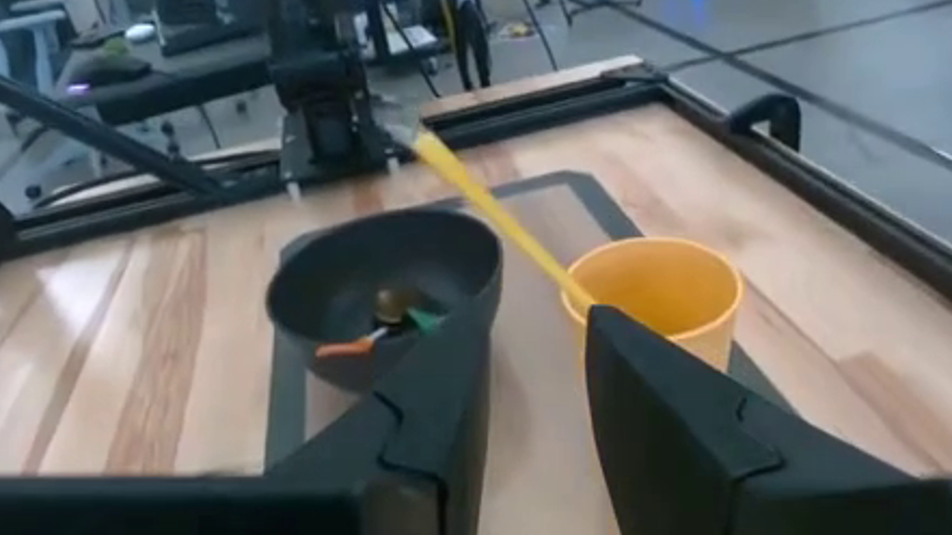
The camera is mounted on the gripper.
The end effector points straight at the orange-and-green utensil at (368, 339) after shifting 6.7 cm to the left and 13.4 cm down.
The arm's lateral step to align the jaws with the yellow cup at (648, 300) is 7.9 cm to the right.
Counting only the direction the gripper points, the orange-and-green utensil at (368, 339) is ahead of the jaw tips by 22.3 cm.
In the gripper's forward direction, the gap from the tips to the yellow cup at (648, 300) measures 23.1 cm.
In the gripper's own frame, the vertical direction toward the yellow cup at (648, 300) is down.
